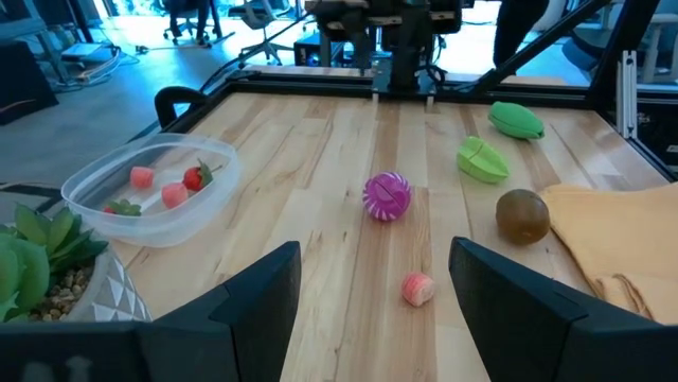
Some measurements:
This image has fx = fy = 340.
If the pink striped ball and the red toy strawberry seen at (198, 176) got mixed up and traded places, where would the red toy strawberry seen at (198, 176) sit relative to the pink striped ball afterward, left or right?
right
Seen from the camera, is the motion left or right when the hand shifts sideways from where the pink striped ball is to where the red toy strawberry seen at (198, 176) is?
left
